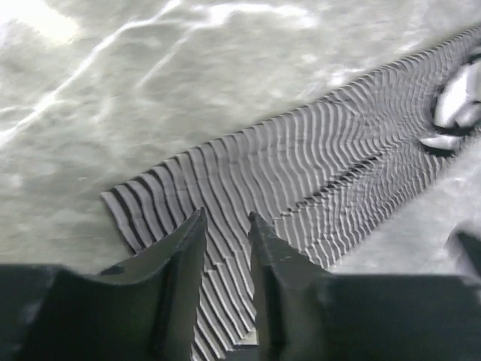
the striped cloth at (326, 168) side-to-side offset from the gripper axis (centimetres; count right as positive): 9.6
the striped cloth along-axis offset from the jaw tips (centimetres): 12.9
